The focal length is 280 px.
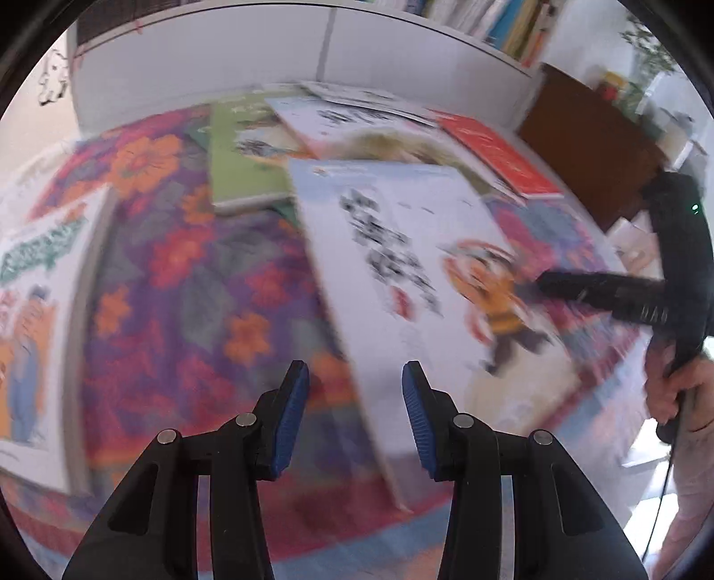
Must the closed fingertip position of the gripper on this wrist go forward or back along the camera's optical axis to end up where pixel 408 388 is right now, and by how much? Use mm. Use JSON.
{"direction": "back", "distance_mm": 26}

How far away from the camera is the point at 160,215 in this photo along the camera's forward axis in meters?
0.155

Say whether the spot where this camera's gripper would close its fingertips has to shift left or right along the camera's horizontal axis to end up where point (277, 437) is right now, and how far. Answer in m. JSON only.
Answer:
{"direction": "left", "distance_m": 0.023}

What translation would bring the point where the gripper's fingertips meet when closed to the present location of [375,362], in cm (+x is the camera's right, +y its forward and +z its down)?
(1.1, 0.2, -0.2)

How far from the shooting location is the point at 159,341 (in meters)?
0.115

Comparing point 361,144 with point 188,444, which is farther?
point 361,144

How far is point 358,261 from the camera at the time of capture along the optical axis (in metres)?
0.154

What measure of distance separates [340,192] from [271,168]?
0.063 metres

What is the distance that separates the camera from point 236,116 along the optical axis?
0.227 m

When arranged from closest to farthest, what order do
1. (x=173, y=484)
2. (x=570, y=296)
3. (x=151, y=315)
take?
1. (x=173, y=484)
2. (x=151, y=315)
3. (x=570, y=296)

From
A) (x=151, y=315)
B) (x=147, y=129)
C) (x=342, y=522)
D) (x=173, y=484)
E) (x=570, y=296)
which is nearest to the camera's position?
(x=173, y=484)

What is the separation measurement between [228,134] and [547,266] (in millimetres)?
335

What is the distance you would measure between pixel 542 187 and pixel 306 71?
434 millimetres

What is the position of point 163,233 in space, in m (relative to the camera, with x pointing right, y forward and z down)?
(-0.129, 0.148, -0.043)

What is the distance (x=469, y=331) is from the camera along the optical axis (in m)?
0.154

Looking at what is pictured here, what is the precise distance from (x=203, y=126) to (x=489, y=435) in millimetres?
350

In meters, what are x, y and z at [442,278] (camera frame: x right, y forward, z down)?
(0.056, 0.167, -0.012)

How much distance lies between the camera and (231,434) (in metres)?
0.068

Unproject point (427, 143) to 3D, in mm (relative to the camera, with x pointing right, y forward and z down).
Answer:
(80, 260, -168)

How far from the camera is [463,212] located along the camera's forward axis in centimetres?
20.6

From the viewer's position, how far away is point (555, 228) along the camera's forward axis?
266 millimetres

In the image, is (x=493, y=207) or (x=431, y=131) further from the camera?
(x=431, y=131)

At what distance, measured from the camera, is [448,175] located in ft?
0.746

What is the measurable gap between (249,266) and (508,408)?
0.176 metres

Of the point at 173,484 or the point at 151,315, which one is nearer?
the point at 173,484

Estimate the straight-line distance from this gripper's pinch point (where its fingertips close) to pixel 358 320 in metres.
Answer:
0.024

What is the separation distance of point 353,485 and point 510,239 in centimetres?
23.6
